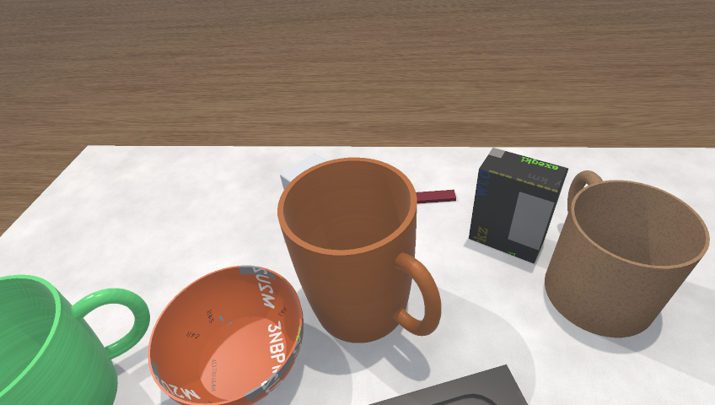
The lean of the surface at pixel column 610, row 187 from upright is 0 deg.
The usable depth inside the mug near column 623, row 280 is 3 in.
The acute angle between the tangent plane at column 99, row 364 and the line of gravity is 6 deg.
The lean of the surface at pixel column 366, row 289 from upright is 2 deg.
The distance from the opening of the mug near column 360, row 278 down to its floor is 4 in.
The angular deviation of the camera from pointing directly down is 46 deg.
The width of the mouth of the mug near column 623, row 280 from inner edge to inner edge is 3 in.
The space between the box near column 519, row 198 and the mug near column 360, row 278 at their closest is 3 in.
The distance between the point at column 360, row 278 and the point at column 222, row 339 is 5 in.
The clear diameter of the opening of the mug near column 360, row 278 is 3 in.
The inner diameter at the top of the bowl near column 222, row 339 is 4 in.
